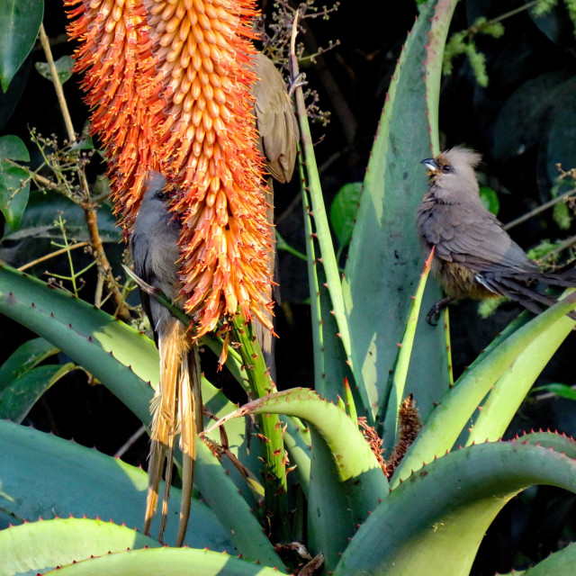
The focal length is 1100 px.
**Could you estimate how far the surface at (402, 143) is from the camera? I need it in cm.**
133.8 cm

**Could you estimate how far the thick green aloe leaf near (329, 469) is from the camera? I need it in cm.**
96.1 cm

**Could you estimate how far the surface at (170, 244) is from the camera? I need it in cm.**
108.6 cm

**Could you estimate how far the surface at (166, 389) is from the camera? I need it in cm.**
101.3 cm

**Could you estimate how far the surface at (25, 438) is from the camera? I need it in cm.**
115.8 cm

